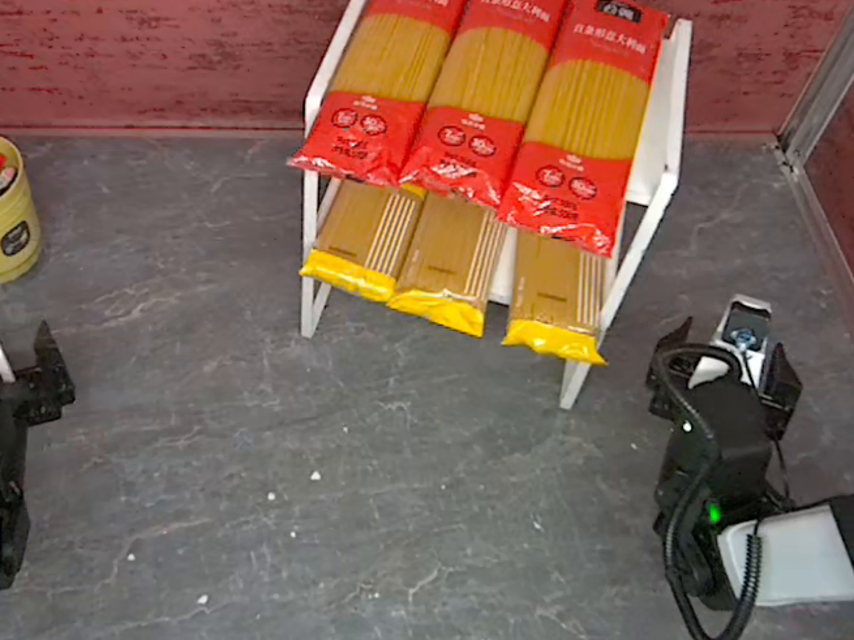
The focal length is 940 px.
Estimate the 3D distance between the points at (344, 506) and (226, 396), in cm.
17.0
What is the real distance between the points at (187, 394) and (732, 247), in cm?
66.7
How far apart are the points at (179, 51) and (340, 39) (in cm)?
40.0
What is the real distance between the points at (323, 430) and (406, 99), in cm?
37.8
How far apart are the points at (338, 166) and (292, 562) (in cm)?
39.5
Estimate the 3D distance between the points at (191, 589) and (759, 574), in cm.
48.4
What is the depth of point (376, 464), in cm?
94.8
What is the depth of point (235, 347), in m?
1.039
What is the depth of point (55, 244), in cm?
112.3
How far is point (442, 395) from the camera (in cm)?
99.8
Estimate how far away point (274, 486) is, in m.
0.934
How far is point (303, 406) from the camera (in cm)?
98.9
